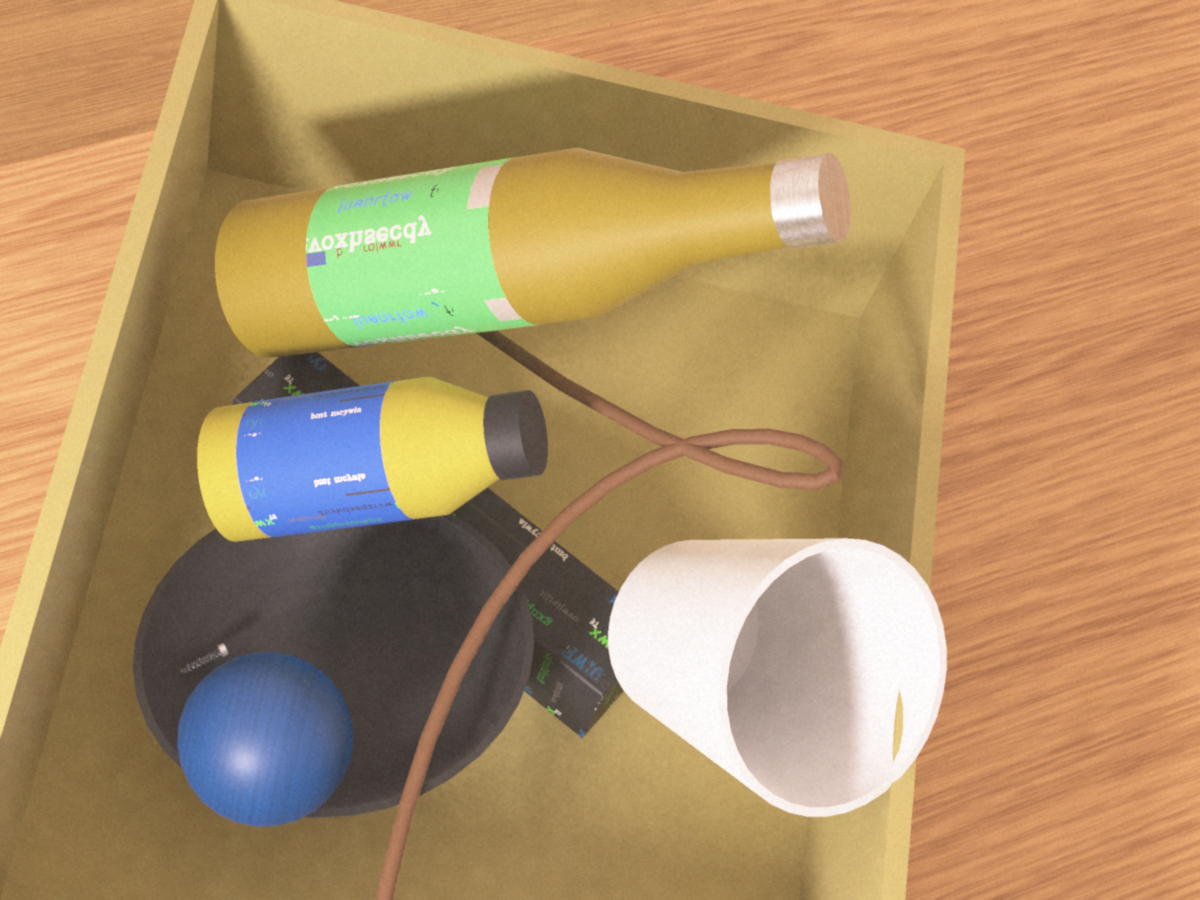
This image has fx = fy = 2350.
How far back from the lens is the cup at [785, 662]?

33.0 in

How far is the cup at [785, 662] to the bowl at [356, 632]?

6.2 in

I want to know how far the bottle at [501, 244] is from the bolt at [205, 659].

7.2 in

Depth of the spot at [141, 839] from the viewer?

33.2 in

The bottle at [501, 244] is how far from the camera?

31.8 in

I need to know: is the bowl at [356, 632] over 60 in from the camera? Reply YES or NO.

NO

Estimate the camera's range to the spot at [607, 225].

31.4 in

